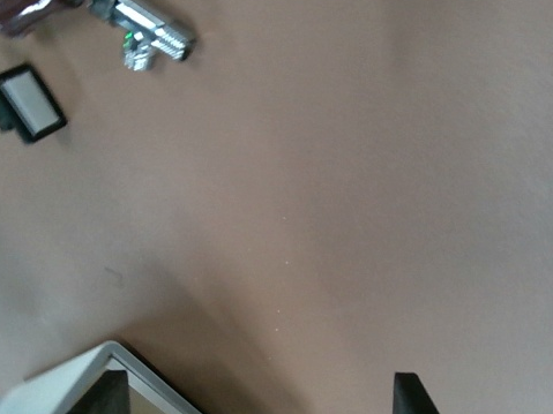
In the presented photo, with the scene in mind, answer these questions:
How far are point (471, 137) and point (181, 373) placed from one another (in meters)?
0.413

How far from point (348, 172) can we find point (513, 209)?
0.323 ft

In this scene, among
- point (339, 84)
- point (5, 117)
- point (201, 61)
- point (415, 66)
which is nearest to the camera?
point (415, 66)

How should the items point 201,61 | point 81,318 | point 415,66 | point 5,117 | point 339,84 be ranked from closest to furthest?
point 415,66
point 339,84
point 201,61
point 5,117
point 81,318

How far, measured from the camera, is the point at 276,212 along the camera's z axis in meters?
0.323

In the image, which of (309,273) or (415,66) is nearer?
(415,66)

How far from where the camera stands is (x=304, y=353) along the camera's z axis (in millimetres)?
403

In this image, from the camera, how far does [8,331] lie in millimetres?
628

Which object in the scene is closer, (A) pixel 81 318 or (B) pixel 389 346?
(B) pixel 389 346

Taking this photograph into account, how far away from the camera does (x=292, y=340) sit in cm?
39.9

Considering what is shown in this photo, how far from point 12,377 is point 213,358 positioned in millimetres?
477

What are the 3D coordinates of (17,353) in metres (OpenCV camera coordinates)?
(-0.385, 0.218, 0.662)

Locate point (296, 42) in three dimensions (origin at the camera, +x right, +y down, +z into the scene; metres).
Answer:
(0.011, -0.090, 0.249)

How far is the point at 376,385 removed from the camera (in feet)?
1.282

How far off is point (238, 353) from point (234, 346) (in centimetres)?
1.1

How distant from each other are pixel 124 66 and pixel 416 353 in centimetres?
30.3

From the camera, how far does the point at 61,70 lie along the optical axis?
325 millimetres

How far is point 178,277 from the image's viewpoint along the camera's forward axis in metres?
0.410

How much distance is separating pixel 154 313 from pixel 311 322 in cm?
17.6

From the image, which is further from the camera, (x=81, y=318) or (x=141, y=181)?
(x=81, y=318)

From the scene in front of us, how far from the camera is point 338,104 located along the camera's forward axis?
0.260 m

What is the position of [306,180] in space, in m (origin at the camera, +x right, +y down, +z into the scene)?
(0.020, -0.017, 0.297)

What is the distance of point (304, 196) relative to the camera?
1.003ft
